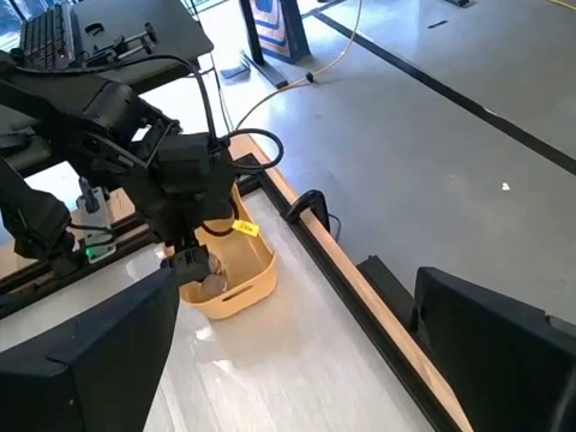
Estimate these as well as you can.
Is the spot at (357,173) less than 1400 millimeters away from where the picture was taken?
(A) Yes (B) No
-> (B)
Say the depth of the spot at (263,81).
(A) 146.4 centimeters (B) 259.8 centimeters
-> (B)
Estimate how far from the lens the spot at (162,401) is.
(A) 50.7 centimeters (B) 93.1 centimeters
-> (A)
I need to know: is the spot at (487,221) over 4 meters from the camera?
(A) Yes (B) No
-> (B)
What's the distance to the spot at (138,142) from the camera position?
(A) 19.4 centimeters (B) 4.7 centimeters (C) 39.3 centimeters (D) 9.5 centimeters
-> (C)
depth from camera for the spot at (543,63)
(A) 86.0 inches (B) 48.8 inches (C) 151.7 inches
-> (A)
